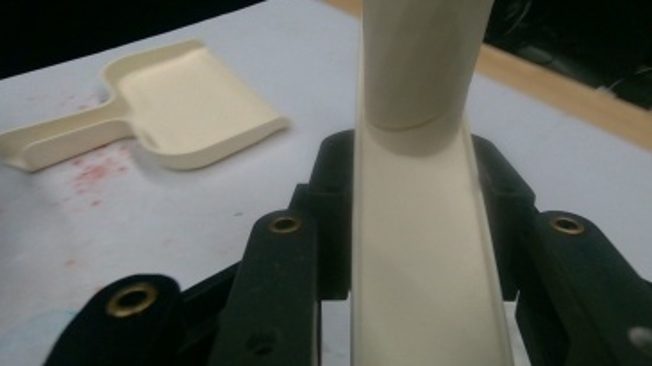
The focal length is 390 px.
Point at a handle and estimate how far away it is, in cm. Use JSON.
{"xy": [45, 143], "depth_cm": 27.0}
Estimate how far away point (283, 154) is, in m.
0.298
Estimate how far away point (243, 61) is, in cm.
39.8
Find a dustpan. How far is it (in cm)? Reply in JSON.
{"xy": [183, 106], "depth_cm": 33.8}
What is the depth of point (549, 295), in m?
0.062
